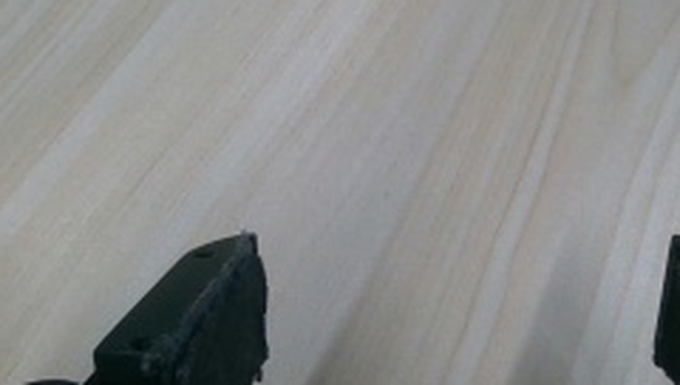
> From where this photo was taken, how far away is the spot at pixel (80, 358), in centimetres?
12.8 centimetres.
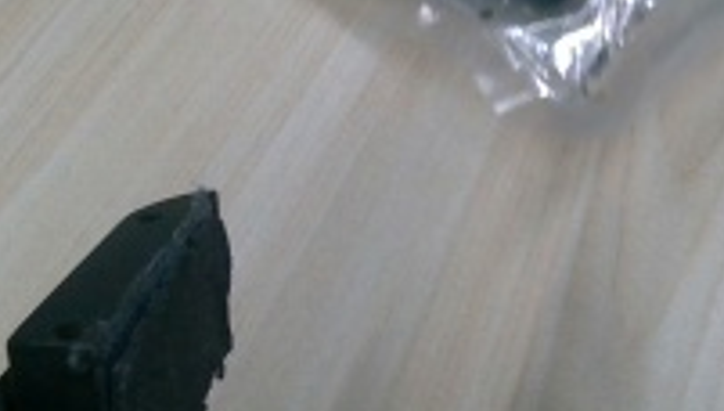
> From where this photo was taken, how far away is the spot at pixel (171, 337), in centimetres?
8.1 centimetres.
